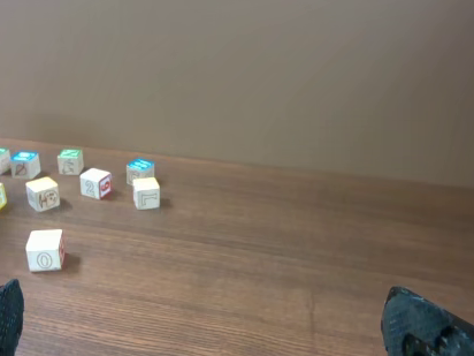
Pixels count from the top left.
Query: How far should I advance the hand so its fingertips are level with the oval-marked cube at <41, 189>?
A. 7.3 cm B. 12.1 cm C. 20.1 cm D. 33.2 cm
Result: D. 33.2 cm
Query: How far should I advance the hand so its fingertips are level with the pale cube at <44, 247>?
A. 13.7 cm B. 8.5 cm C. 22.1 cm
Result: C. 22.1 cm
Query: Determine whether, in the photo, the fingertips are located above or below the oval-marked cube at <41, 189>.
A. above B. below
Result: B. below
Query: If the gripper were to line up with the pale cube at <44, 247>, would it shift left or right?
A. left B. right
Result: A. left
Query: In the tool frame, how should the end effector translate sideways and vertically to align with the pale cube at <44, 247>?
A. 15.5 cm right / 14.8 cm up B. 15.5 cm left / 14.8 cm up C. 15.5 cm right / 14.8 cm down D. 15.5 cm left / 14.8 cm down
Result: D. 15.5 cm left / 14.8 cm down
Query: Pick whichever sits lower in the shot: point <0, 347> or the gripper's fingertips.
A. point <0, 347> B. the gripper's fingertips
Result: A. point <0, 347>
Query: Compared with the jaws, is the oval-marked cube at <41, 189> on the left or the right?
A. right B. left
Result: B. left
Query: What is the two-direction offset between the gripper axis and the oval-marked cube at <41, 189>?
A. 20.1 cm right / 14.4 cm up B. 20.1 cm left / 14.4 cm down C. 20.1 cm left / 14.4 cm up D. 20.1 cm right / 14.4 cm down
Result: B. 20.1 cm left / 14.4 cm down
